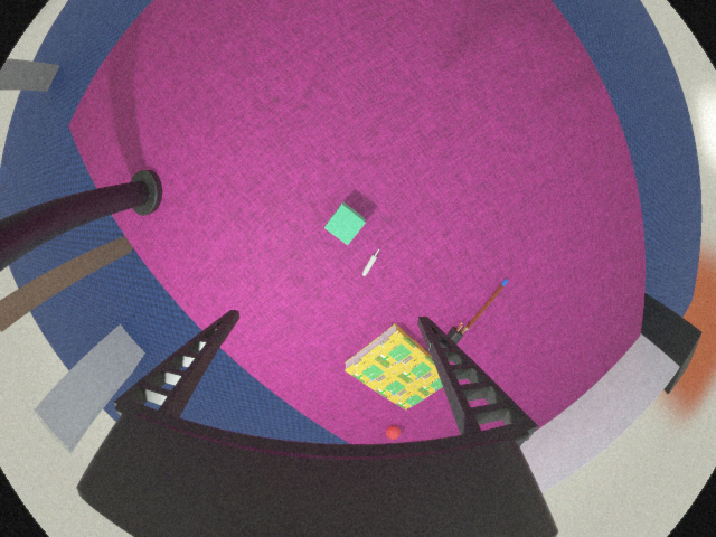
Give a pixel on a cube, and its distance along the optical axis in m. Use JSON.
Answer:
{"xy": [345, 223], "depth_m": 0.362}

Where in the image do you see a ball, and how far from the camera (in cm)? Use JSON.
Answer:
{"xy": [393, 432], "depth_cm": 56.3}

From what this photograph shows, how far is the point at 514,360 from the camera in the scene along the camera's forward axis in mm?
530

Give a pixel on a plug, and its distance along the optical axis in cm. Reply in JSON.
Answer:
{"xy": [370, 263], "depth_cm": 42.1}

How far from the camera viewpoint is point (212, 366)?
151.7cm

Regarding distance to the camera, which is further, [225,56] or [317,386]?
[317,386]

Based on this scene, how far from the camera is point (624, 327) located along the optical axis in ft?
1.75

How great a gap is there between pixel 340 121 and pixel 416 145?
12.5 cm

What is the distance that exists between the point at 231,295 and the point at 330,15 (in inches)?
21.46

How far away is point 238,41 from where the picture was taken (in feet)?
0.92

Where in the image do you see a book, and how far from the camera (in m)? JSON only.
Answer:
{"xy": [396, 368], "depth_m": 0.485}

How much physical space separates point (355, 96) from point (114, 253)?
157.7cm

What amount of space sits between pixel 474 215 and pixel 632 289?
0.72 meters

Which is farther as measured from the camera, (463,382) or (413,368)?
(463,382)

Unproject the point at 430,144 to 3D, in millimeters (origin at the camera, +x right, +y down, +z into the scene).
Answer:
(115, -197, 362)

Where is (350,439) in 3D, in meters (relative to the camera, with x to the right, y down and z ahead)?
(-0.021, 0.489, 0.617)

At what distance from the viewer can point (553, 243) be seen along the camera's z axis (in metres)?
0.42

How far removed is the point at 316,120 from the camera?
345 millimetres

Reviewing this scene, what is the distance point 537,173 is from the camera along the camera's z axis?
374 mm

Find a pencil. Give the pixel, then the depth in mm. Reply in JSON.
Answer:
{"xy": [487, 303], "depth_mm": 458}

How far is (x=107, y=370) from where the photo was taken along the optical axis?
109.6cm
